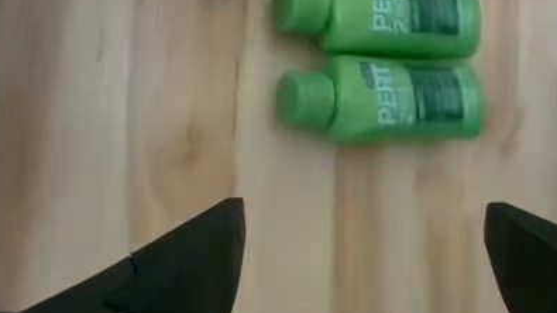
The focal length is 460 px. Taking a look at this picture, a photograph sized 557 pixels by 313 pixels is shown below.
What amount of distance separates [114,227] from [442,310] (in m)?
0.16

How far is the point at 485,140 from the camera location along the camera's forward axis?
243 millimetres

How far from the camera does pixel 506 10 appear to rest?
0.821 ft

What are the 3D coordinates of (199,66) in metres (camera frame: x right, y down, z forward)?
(-0.030, -0.034, 0.177)

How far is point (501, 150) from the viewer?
0.25 meters

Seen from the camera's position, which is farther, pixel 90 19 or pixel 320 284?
pixel 320 284

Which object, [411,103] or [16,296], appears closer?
[16,296]

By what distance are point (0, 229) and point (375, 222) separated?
0.14 meters

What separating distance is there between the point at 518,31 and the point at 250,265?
8.05 inches

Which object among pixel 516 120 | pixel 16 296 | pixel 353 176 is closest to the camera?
pixel 16 296

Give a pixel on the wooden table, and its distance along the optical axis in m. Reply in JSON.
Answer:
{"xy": [152, 123], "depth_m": 0.170}

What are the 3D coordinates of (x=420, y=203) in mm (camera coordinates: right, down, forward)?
(71, 24, 224)

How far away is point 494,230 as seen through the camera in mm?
99

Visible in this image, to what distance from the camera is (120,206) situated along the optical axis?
6.54 inches

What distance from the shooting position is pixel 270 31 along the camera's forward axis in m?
0.19

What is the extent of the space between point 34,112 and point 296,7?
98 mm

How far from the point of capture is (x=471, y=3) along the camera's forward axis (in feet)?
0.66

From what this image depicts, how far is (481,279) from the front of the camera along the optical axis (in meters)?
0.24
